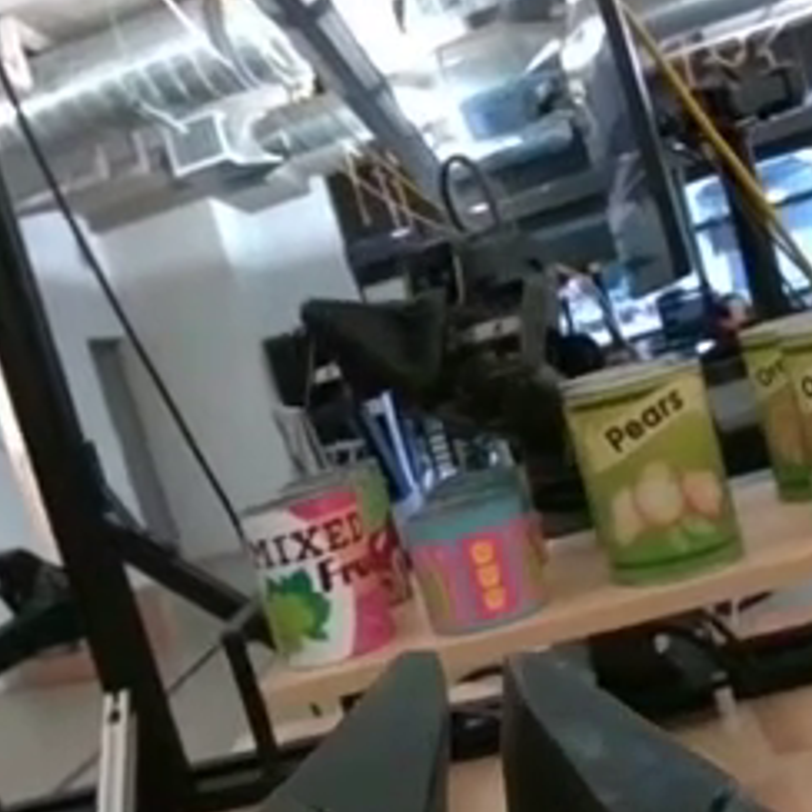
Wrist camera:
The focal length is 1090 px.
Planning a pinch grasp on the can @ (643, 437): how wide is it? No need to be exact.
I'd say 6 cm.
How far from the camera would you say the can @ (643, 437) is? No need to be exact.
Approximately 51 cm.
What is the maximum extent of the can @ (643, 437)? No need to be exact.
Estimated 10 cm.
